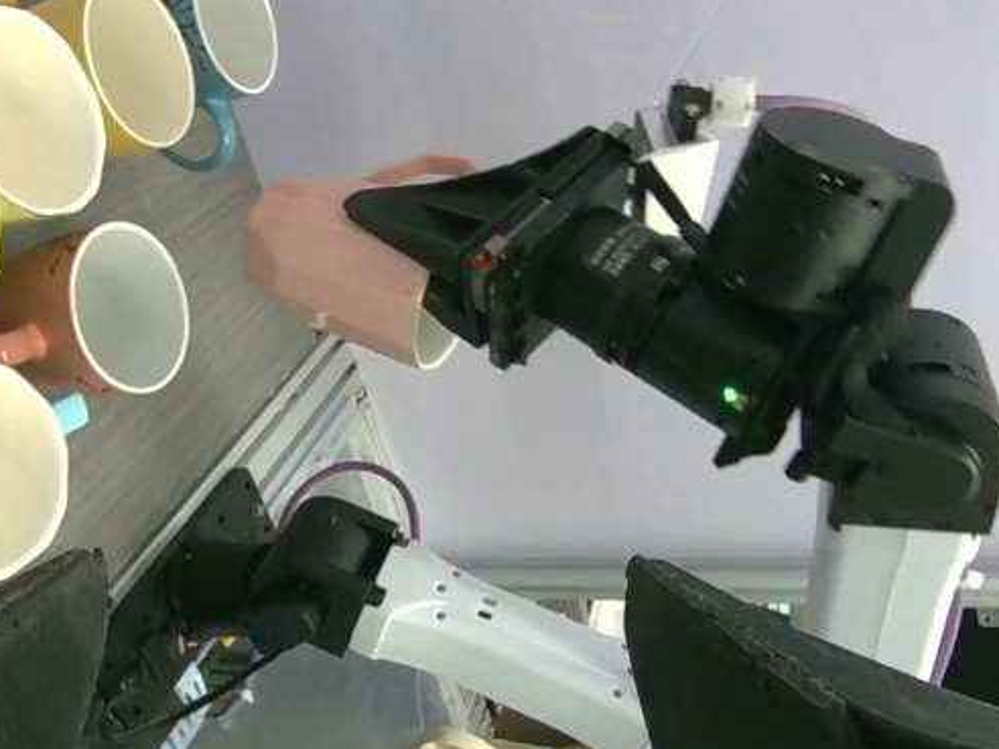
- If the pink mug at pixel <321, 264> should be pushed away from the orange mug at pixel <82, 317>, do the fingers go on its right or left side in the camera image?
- Left
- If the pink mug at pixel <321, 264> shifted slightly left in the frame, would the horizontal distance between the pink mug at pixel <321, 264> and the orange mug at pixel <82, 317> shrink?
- Yes
